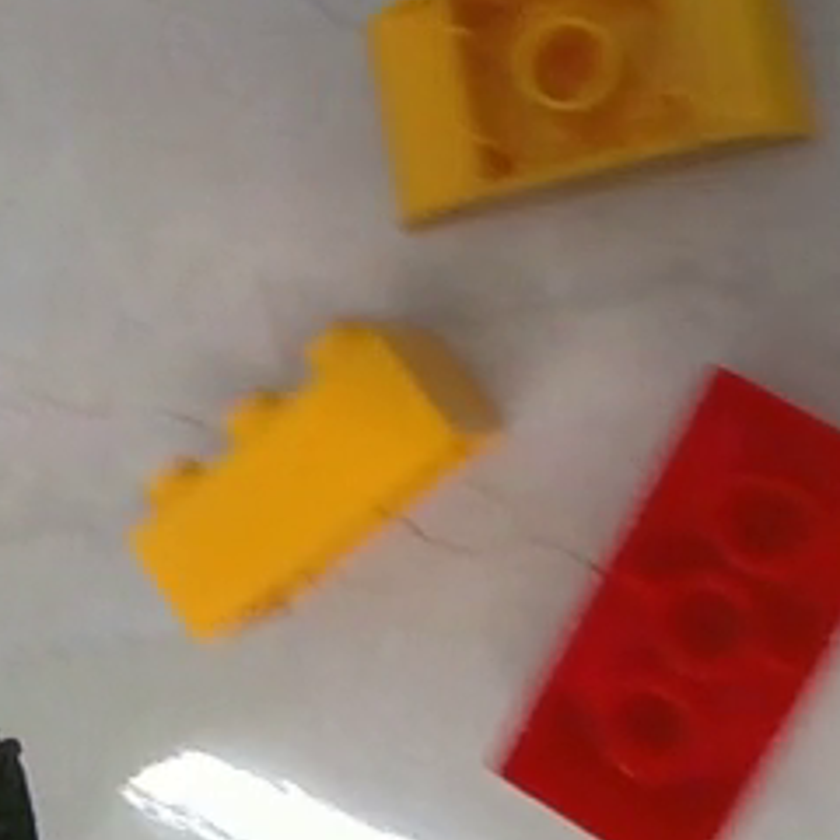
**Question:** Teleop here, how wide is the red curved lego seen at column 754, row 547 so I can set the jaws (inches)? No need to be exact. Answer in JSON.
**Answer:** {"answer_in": 1}

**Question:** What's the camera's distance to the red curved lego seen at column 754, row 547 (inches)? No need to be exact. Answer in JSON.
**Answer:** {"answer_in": 7}

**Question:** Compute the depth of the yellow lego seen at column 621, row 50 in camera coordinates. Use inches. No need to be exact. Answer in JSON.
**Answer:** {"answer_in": 8}

